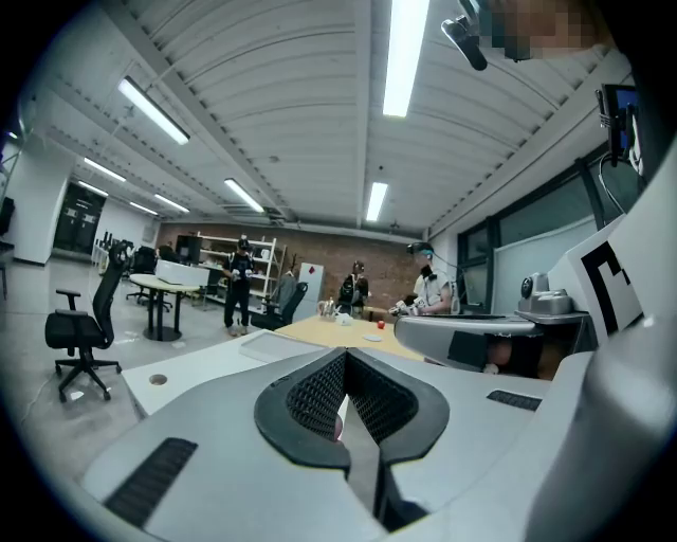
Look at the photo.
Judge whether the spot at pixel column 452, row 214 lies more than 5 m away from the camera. No.
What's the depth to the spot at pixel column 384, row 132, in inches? 57.6 in.
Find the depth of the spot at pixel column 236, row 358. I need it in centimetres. 51.5 cm.
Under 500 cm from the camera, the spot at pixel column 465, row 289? Yes.
